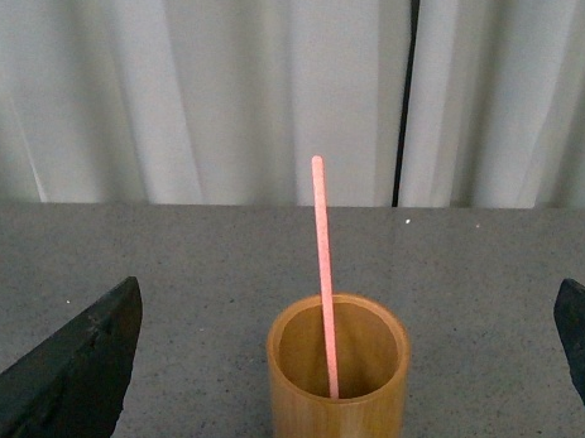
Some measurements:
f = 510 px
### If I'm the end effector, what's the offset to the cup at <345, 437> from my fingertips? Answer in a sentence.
The arm brings its fingertips to the cup at <345, 437> by translating the gripper 0.7 inches right, 7.1 inches down and 3.3 inches forward.

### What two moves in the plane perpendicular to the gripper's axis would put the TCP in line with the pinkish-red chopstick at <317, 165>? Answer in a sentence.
To center the pinkish-red chopstick at <317, 165> on the tool axis, the gripper moves 0.1 inches right and 3.0 inches down.

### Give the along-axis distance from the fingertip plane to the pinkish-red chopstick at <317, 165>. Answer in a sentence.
Depth-wise, along the approach, the pinkish-red chopstick at <317, 165> lies in front of the fingers by 7.6 inches.

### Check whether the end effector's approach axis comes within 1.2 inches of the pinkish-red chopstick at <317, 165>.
no

